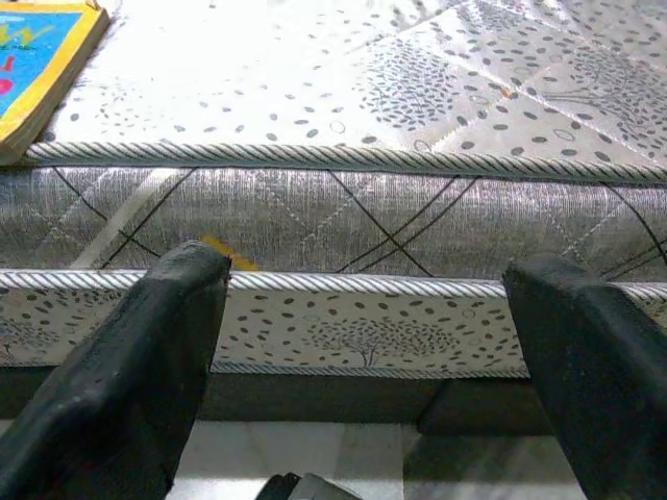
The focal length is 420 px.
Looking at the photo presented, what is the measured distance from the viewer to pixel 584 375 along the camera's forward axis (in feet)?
0.23

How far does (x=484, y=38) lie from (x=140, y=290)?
1.040 feet

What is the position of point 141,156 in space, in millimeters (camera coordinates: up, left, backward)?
(46, 98, -217)

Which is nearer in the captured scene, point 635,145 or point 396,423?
point 635,145

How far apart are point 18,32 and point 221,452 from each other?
0.45 m

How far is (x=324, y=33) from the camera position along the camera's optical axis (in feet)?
1.00

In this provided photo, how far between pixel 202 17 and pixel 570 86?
0.862 ft

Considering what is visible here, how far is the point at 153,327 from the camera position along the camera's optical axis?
63 millimetres

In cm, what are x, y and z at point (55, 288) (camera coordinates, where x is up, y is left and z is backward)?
(-2.3, 16.1, -24.7)

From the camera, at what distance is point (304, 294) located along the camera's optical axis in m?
0.25

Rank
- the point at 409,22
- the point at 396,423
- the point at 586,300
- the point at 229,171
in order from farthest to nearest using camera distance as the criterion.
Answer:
1. the point at 396,423
2. the point at 409,22
3. the point at 229,171
4. the point at 586,300

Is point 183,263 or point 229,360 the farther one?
point 229,360

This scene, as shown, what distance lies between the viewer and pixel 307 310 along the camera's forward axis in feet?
0.88

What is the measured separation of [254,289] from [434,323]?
0.12 metres

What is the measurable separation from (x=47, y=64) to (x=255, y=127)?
14.0 cm

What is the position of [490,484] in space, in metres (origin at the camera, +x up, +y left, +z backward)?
(-0.279, -0.184, -0.502)

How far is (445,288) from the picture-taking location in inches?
9.36

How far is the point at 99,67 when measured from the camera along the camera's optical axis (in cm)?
27.4

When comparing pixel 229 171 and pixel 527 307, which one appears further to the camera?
pixel 229 171

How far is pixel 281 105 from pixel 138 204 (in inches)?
3.83

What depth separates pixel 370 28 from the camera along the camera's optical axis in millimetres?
312

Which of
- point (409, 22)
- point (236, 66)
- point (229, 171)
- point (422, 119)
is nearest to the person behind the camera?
point (229, 171)

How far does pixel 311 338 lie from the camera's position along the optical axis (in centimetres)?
29.9
